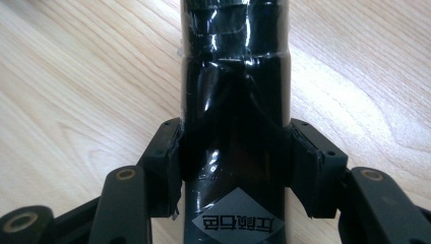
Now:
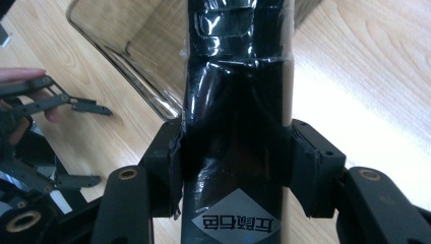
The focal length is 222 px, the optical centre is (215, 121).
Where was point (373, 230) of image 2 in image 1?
on the gripper
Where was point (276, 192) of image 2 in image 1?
on the gripper
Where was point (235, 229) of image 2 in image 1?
moved
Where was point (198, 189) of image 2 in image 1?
moved
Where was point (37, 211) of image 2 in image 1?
on the gripper
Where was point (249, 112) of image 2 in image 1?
moved
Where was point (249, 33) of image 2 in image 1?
moved
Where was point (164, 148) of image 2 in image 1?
on the gripper
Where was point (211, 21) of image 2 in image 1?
moved
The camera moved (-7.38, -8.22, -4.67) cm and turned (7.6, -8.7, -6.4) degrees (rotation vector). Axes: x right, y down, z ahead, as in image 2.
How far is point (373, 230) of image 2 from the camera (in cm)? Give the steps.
In image 1: it moves with the camera, so can't triangulate
Depth ≈ 5.1 cm
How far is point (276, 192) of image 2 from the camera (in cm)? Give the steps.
In image 1: it moves with the camera, so can't triangulate
Depth ≈ 8.1 cm
